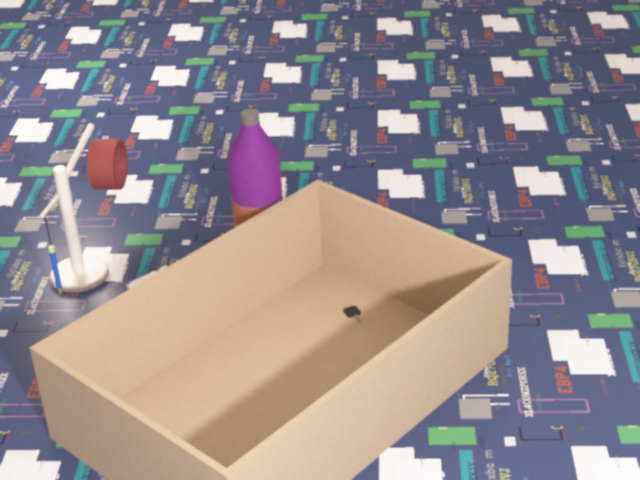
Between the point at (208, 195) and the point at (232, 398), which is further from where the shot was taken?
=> the point at (208, 195)
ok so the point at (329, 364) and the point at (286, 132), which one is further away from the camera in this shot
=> the point at (286, 132)
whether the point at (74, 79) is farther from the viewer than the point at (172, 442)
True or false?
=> true
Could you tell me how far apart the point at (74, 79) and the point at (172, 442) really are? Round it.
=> 1.6 m
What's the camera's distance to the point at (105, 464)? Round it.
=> 1.6 m
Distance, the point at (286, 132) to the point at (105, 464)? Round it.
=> 1.1 m
